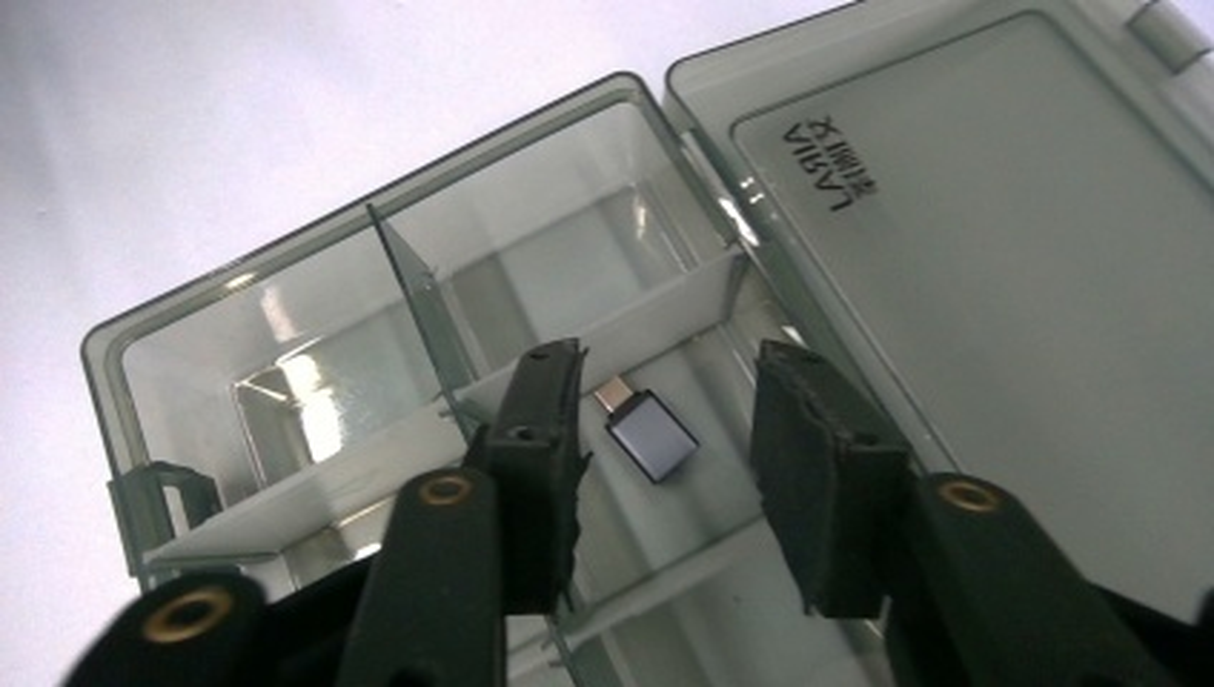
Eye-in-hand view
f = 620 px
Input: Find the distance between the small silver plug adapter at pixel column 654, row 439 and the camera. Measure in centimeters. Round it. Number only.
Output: 15
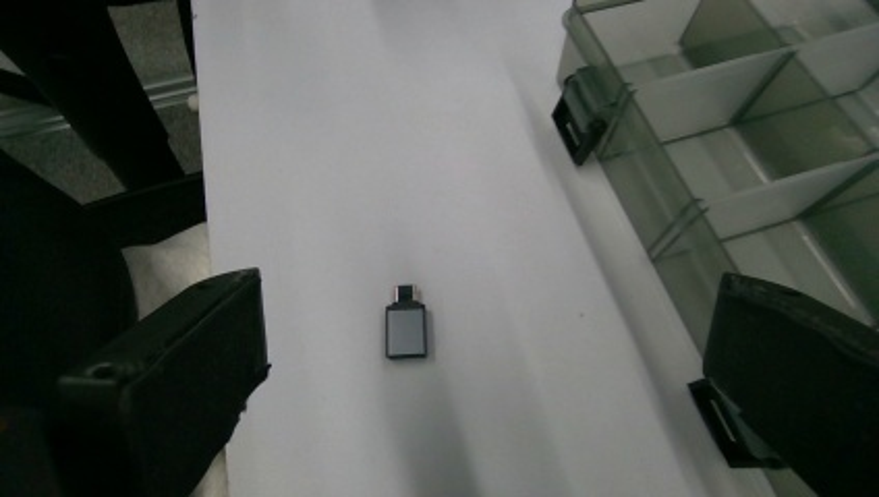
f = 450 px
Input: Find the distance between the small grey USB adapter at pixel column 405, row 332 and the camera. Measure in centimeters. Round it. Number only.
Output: 16
